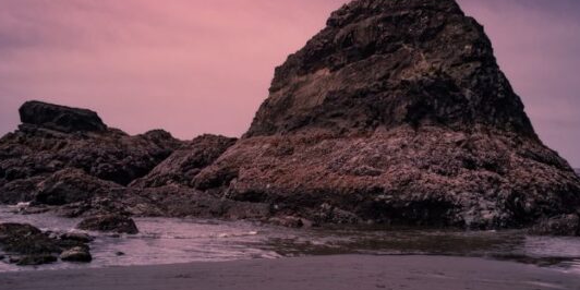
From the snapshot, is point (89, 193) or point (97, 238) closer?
point (97, 238)

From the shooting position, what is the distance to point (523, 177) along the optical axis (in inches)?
722

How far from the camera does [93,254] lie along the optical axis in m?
11.2

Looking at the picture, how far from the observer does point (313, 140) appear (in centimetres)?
2256

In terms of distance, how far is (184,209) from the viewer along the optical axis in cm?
2051

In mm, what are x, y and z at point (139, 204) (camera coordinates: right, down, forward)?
(-5097, 2021, 21326)

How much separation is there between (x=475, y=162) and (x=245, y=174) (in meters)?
8.31

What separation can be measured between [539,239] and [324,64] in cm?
1463

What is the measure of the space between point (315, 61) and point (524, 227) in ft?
43.7

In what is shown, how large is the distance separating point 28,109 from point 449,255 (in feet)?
150

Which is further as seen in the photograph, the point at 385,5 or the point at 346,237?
the point at 385,5

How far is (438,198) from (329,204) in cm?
339

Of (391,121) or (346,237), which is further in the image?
(391,121)

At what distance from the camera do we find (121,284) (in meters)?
7.93

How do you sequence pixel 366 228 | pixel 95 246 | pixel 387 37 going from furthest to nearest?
pixel 387 37
pixel 366 228
pixel 95 246

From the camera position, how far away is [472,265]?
9422 mm

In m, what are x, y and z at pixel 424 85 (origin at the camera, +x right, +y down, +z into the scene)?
(4.96, -2.19, 21.51)

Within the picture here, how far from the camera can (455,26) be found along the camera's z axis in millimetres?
23878

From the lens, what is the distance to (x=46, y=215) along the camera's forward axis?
67.8 ft

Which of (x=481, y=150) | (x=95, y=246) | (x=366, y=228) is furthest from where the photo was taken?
(x=481, y=150)

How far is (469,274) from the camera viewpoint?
8561 mm

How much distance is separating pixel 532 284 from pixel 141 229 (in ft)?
35.7

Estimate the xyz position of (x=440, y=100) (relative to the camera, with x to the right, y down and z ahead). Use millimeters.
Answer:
(5536, -1619, 21364)
